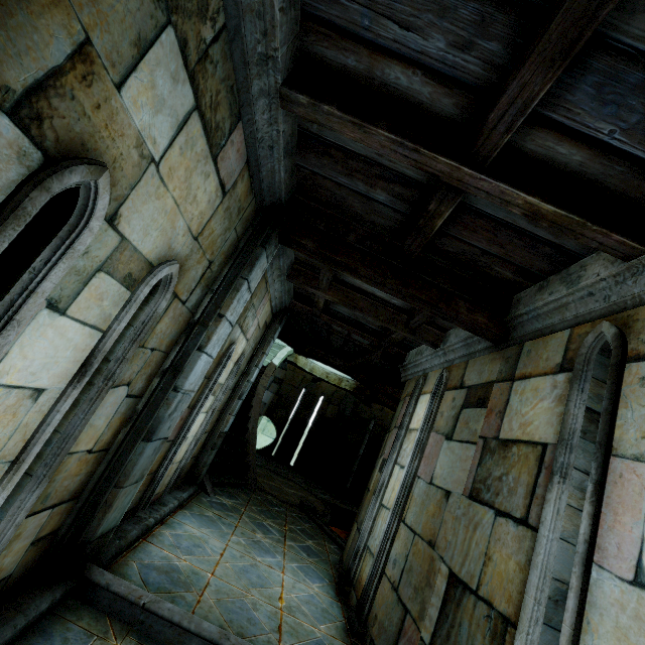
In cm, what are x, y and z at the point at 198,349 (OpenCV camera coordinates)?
(-126, 27, 327)

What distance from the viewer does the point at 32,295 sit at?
1.39 m

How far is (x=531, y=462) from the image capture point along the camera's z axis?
2.66 m

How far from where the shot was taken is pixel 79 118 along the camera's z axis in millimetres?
1289

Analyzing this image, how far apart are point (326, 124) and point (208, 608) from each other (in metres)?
4.70

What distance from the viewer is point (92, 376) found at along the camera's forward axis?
2.18 meters

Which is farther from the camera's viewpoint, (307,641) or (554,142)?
(307,641)

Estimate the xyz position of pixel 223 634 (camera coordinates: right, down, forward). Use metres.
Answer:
(-0.88, 2.75, 2.84)

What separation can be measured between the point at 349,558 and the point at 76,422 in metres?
5.23

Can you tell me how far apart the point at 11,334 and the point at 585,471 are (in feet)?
11.3

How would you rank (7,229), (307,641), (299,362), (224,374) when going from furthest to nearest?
(299,362)
(224,374)
(307,641)
(7,229)

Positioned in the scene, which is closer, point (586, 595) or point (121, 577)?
point (586, 595)

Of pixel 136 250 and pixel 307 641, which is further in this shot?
pixel 307 641

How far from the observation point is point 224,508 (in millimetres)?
6184

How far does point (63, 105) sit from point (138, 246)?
836 millimetres

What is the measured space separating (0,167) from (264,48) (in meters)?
1.71

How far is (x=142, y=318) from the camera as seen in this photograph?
2.34 meters

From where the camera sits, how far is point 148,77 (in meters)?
1.50

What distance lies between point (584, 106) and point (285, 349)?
1086cm

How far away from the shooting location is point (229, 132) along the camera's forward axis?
7.63ft

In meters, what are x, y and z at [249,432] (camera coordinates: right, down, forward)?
(-2.10, 3.17, 9.26)

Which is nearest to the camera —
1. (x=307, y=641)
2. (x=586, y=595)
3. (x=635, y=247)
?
(x=586, y=595)

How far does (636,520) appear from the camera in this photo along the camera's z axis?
5.81 feet
